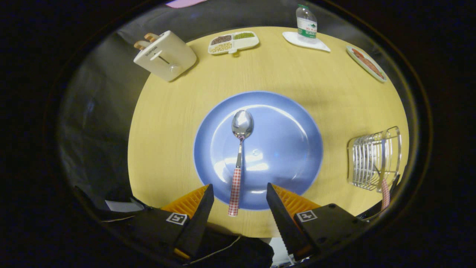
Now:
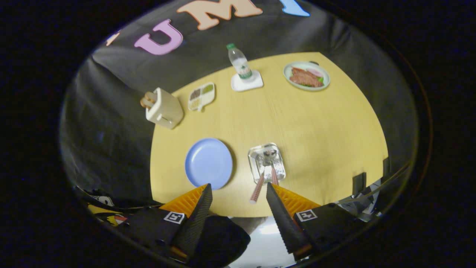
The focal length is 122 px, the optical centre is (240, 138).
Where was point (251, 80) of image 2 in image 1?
[312, 42]
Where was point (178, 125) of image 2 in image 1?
[184, 75]
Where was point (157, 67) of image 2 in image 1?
[176, 15]
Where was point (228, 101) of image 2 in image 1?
[282, 51]
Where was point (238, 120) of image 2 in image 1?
[306, 77]
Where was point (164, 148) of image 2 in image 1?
[152, 111]
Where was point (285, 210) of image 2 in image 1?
on the gripper
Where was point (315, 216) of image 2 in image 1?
on the gripper
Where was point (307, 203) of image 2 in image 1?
on the gripper
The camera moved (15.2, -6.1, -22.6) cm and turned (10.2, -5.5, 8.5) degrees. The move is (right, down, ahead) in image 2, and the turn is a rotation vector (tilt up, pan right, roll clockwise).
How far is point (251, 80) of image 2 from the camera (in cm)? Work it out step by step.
Same point in image 1: (312, 42)
Lens distortion: too large to triangulate
Depth by eye ~ 46.8 cm
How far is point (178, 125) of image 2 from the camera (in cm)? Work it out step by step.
Same point in image 1: (184, 75)
Lens distortion: too large to triangulate
Depth by eye ~ 56.7 cm
